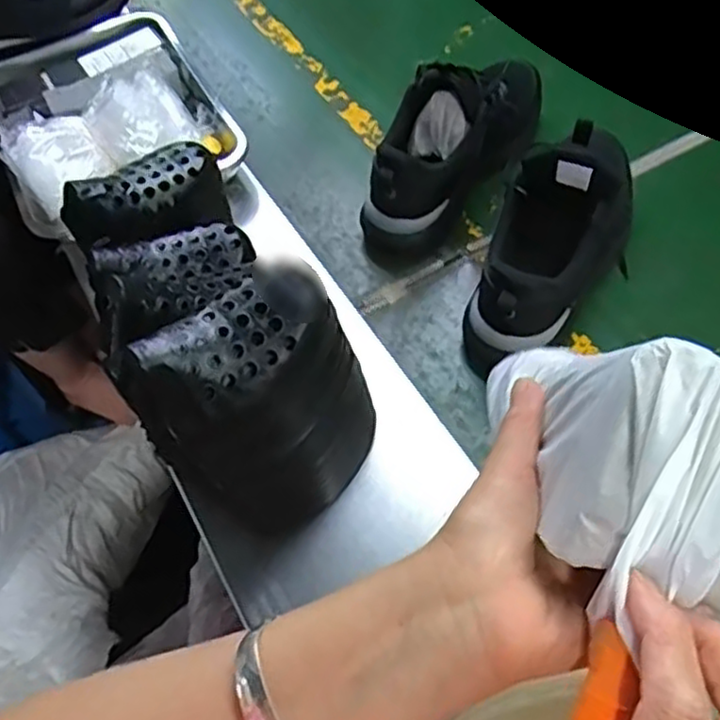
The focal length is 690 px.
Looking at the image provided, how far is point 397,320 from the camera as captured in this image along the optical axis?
28.65 inches

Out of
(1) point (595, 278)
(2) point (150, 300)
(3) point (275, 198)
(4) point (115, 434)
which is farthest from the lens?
(4) point (115, 434)

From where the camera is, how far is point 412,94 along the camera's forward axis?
745 millimetres

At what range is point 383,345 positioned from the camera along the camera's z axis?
0.709 metres

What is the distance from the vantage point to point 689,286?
28.61 inches

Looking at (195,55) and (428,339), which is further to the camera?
(195,55)

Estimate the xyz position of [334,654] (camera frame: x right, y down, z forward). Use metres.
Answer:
(-0.009, 0.103, 0.242)

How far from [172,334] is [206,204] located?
26.2cm

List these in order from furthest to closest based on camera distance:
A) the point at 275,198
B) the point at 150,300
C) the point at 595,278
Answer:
the point at 275,198 → the point at 595,278 → the point at 150,300

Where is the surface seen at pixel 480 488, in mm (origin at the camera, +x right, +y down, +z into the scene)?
(47, 51, 273)

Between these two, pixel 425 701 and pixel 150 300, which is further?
pixel 150 300

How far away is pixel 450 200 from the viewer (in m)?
0.763

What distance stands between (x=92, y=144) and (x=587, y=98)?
628mm

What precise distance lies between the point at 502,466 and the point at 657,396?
2.68 inches

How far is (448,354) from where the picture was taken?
70.5 cm

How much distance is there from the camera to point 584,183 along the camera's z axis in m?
0.646

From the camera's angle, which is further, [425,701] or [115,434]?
[115,434]

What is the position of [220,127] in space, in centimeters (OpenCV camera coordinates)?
(-16.8, -28.1, 83.5)

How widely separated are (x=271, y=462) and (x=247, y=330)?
0.111 m

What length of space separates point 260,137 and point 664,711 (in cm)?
82.5

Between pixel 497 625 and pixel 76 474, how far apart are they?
0.929 m

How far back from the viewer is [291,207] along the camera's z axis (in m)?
0.819

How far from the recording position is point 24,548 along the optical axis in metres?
0.894
